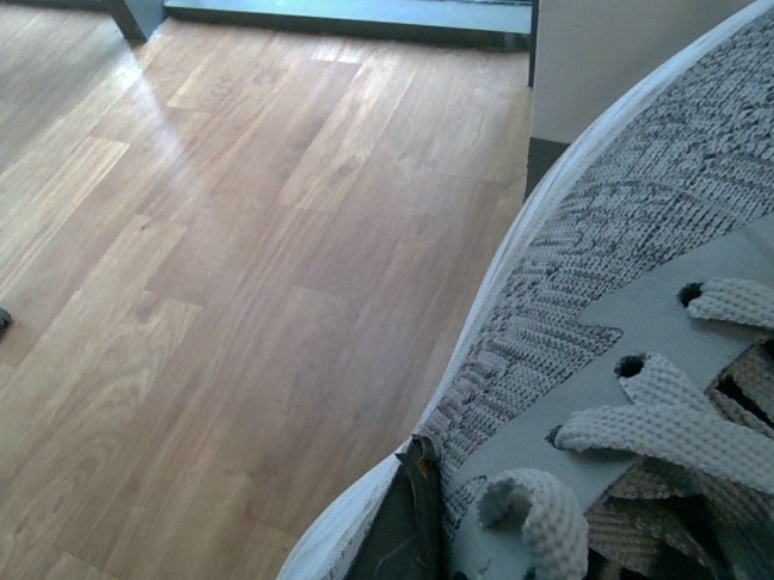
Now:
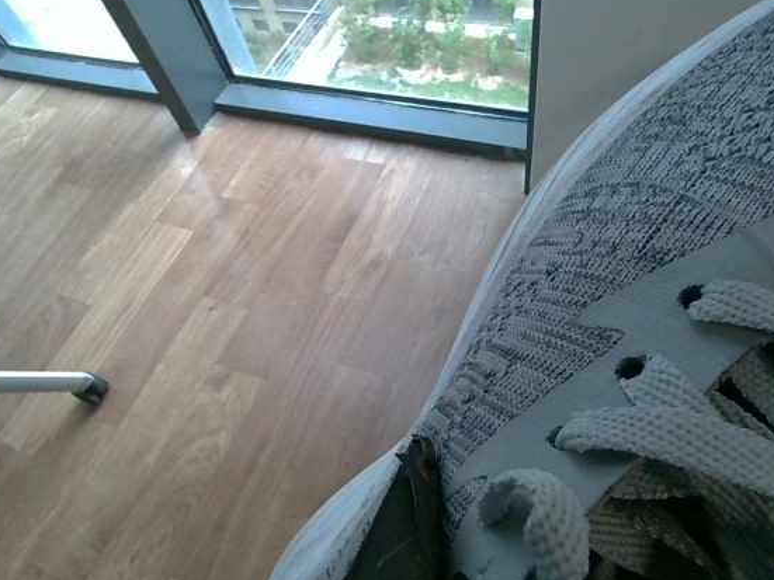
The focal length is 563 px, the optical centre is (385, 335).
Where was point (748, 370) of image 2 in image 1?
on the gripper
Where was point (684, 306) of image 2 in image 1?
on the gripper
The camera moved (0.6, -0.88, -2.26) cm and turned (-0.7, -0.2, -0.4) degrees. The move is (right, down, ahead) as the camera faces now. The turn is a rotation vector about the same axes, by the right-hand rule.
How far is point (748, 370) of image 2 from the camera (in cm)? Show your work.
In image 1: it moves with the camera, so can't triangulate
Estimated depth ~ 8.0 cm
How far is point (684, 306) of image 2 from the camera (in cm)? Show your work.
In image 1: it moves with the camera, so can't triangulate
Estimated depth ~ 8.1 cm
